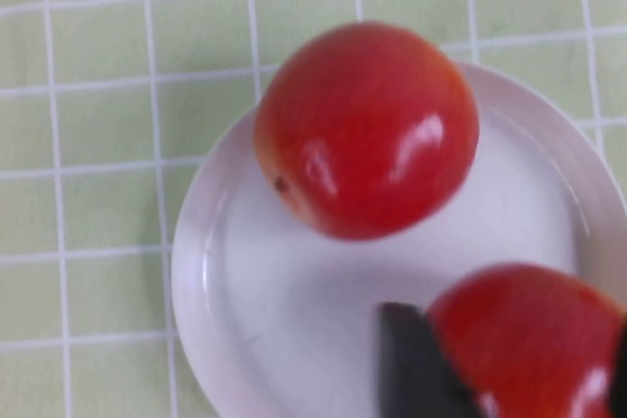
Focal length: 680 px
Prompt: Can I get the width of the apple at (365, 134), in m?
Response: around 0.076 metres

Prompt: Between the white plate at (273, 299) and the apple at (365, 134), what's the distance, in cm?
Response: around 10.6 centimetres

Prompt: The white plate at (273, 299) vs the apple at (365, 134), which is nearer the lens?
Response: the apple

